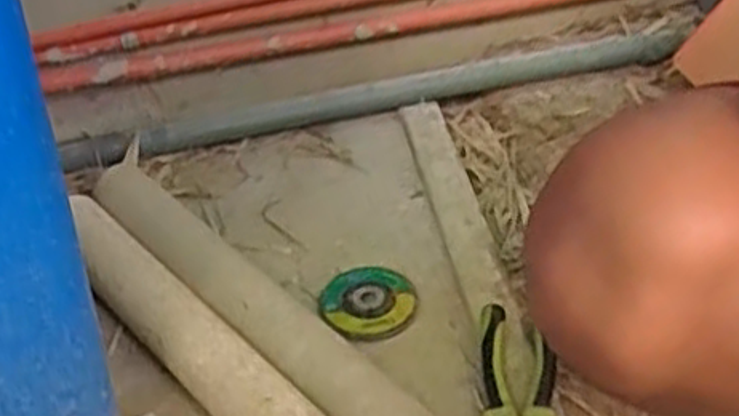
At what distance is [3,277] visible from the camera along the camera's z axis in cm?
60.9

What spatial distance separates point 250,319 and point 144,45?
398 millimetres

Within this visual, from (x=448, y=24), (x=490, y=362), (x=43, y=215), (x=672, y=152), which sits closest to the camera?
(x=672, y=152)

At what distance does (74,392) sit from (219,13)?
49.8cm

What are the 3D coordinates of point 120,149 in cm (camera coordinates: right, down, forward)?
(-27.7, -6.5, 108.2)

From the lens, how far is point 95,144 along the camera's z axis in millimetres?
1119

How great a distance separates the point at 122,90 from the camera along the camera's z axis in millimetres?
1092

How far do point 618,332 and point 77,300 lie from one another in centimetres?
36.5

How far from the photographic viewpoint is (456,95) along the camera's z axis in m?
1.15

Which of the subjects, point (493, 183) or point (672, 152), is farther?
point (493, 183)

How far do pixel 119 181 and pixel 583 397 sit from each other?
488 mm

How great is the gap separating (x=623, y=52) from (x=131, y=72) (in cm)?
55.8

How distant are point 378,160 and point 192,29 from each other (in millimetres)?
248

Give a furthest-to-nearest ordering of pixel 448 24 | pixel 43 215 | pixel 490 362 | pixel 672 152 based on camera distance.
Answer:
pixel 448 24
pixel 490 362
pixel 43 215
pixel 672 152

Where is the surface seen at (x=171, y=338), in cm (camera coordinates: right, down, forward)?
(-16.3, 10.8, 80.0)

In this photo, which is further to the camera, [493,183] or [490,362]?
[493,183]

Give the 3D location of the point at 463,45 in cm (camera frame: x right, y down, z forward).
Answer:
(10.9, -19.1, 118.1)

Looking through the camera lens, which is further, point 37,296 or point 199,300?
point 199,300

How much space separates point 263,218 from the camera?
40.06 inches

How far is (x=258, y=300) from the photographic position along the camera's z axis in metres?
0.83

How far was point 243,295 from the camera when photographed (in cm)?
83.1

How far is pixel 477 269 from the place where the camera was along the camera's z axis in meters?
0.92

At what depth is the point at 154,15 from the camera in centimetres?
104.3
